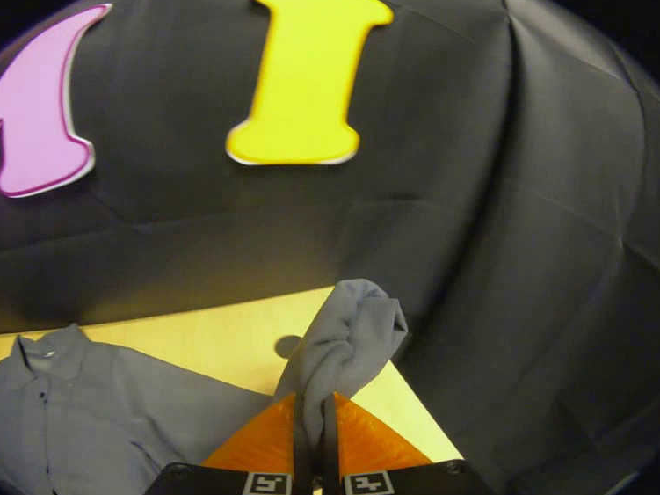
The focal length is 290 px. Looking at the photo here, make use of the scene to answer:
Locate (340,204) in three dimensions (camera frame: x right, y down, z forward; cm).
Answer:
(1.8, -8.1, 46.4)

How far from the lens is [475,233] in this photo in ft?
1.721

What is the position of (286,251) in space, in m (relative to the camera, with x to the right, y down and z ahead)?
(-0.075, 0.006, 0.488)

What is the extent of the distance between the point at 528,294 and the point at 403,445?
1.737 ft

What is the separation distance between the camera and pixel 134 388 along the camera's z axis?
30.7 cm

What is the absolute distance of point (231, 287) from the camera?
49.1 cm

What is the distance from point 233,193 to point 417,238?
37.1 centimetres

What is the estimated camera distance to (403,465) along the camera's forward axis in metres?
0.063

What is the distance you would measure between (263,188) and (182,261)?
186 mm

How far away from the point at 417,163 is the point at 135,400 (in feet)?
2.084

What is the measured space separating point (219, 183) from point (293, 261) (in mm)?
220

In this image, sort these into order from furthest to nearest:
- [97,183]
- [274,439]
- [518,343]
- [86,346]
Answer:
[518,343] > [86,346] > [97,183] > [274,439]

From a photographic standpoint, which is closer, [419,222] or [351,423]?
[351,423]

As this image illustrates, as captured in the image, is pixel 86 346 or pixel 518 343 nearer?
pixel 86 346

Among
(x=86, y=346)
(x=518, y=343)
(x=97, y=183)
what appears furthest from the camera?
(x=518, y=343)

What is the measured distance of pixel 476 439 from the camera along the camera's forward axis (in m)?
0.507

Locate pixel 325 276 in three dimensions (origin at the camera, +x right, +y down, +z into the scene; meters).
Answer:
(-0.009, 0.067, 0.573)

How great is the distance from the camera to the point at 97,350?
13.70 inches

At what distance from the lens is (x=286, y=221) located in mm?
444

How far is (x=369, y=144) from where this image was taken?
406mm

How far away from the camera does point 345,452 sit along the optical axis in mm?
74

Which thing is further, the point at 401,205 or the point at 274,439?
the point at 401,205

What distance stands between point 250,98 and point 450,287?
54.6 centimetres
